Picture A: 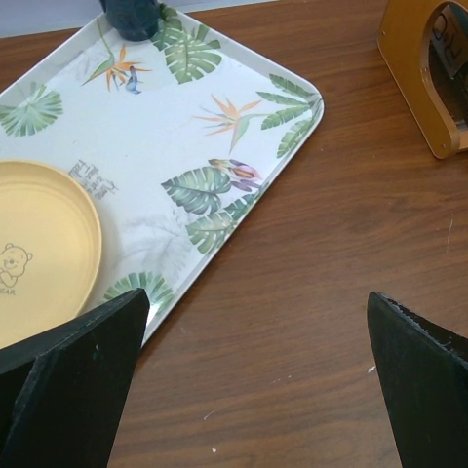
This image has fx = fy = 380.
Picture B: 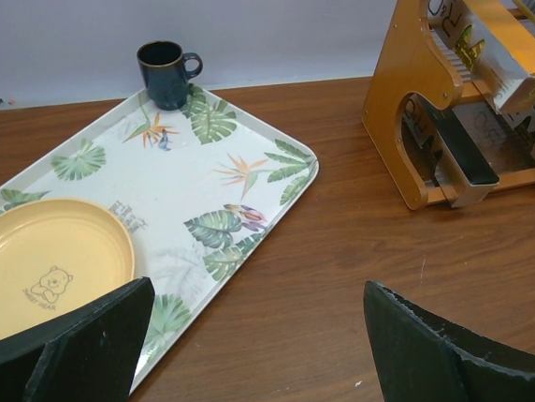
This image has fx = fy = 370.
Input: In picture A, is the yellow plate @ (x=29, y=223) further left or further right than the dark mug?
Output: Left.
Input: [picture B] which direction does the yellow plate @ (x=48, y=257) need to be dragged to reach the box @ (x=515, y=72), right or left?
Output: Right.
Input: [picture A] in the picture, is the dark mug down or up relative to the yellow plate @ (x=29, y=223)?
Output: Up.
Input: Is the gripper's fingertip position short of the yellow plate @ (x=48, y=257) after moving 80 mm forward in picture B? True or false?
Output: True.
